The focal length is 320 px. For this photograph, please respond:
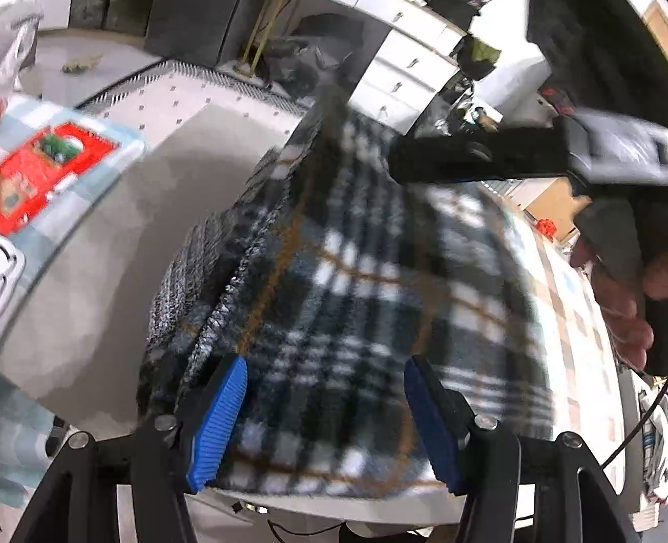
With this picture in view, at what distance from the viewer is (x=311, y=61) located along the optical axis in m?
1.237

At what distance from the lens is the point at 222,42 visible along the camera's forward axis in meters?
1.114

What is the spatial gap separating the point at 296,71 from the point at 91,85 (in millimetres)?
928

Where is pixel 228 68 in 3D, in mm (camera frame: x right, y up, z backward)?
(-512, 1012, -1288)

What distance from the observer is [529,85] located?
1.325 meters

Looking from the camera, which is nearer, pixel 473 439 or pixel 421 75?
pixel 473 439

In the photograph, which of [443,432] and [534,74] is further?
[534,74]

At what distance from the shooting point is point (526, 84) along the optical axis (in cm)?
132.9

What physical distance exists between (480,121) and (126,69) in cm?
157.3

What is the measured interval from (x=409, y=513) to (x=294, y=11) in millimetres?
1892

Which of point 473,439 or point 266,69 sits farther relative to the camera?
point 266,69

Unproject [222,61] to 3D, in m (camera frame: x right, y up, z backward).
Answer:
(-0.542, 1.046, -1.264)

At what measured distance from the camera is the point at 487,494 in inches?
1.84

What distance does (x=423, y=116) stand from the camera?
48.83 inches

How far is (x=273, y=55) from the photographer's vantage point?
4.069 feet

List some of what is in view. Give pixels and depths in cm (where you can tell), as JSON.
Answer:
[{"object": "red packet", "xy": [37, 173]}, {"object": "plaid garment", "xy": [338, 291]}, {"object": "white dotted table", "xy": [162, 101], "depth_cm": 95.6}]

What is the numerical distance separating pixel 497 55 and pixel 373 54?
1.965 ft

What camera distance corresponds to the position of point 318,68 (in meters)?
1.266
